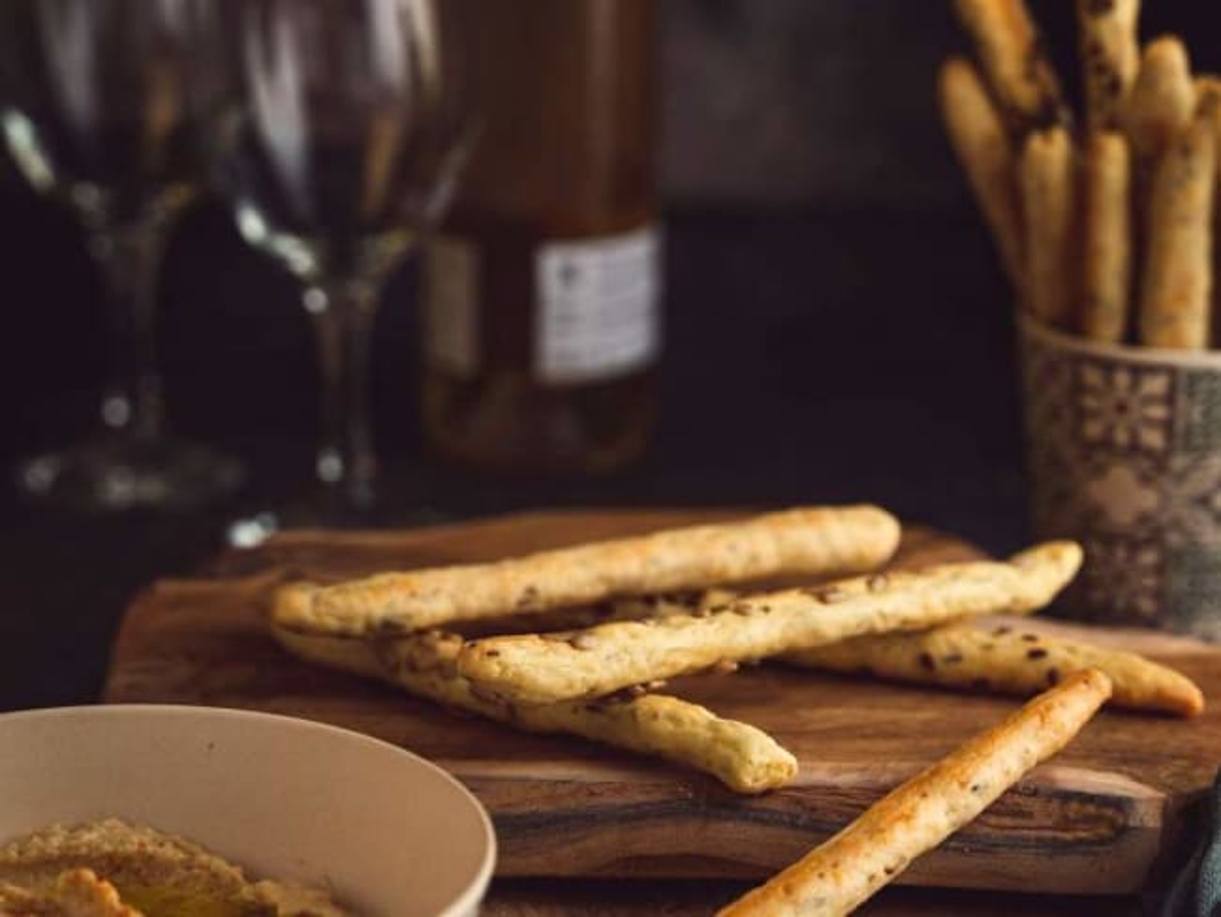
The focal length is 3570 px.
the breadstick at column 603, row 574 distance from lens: 88 cm.
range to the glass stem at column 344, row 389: 112 cm.
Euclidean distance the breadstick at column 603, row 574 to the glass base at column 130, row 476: 31 cm.
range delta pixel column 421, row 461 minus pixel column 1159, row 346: 25 cm.
